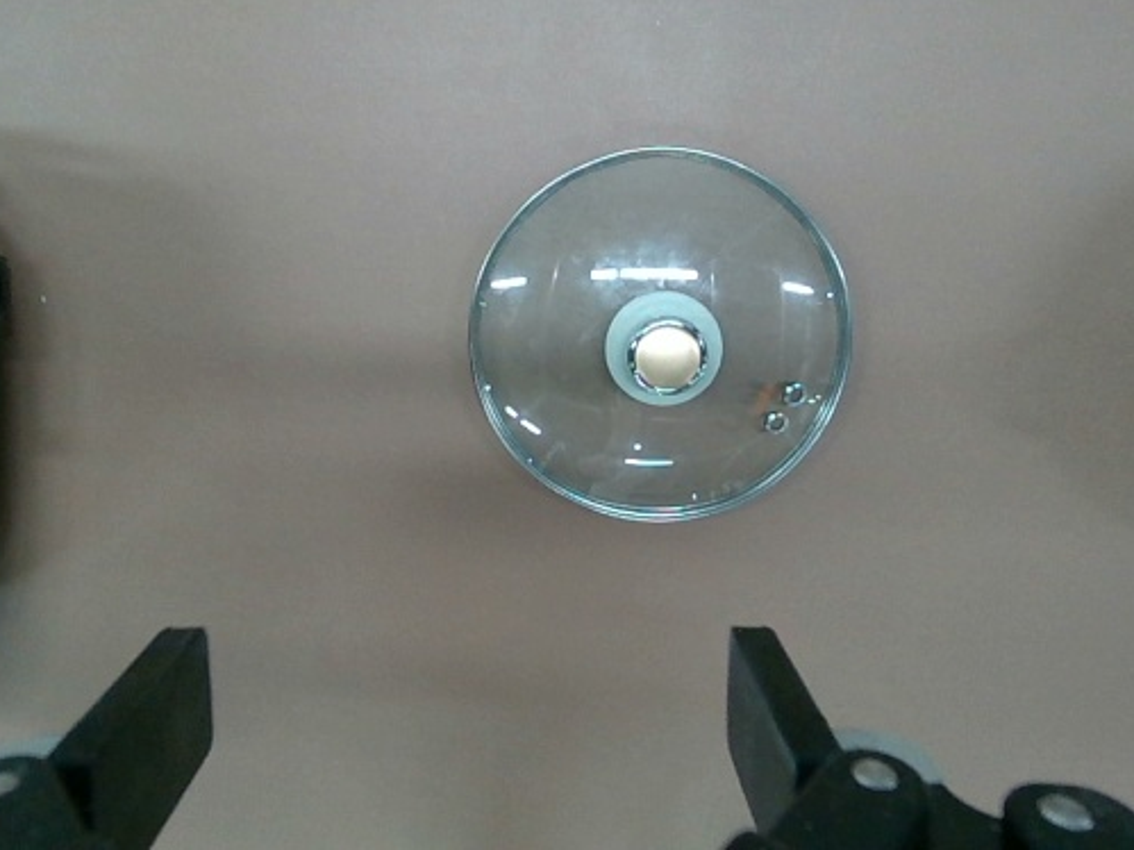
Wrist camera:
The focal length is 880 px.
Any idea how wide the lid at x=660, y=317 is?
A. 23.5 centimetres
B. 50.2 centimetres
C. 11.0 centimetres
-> A
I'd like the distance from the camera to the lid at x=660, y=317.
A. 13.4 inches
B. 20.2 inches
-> B
